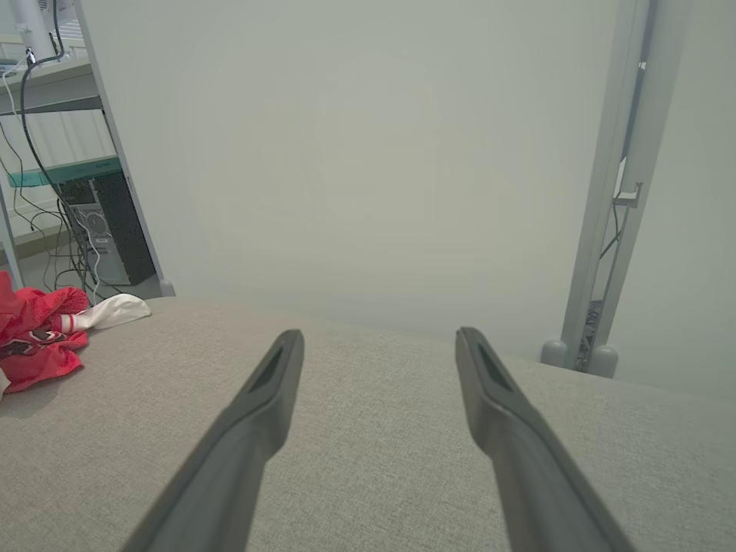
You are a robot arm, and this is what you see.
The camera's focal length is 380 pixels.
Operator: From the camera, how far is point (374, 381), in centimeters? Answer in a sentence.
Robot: Along the camera's viewing axis, point (374, 381) is 35.3 cm out.
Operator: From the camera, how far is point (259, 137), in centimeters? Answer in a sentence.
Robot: Along the camera's viewing axis, point (259, 137) is 74.2 cm out.
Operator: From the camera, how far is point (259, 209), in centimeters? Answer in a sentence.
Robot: Along the camera's viewing axis, point (259, 209) is 80.7 cm out.
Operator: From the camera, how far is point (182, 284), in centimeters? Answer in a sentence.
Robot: Along the camera's viewing axis, point (182, 284) is 101.2 cm out.
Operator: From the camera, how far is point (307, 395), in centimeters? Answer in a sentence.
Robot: Along the camera's viewing axis, point (307, 395) is 33.4 cm out.
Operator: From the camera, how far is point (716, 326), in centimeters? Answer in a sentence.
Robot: Along the camera's viewing axis, point (716, 326) is 52.2 cm out.
